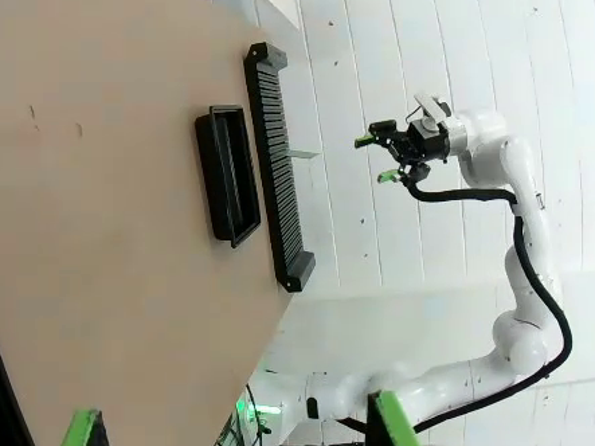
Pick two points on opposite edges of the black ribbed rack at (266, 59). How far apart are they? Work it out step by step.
True size ≈ 47.8 cm
Opposite edges: (262, 43), (297, 290)
Size in the image = √((297 - 262)² + (290 - 43)²) = 249 px
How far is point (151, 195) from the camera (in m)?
0.494
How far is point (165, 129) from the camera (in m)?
0.530
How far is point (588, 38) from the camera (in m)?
1.585
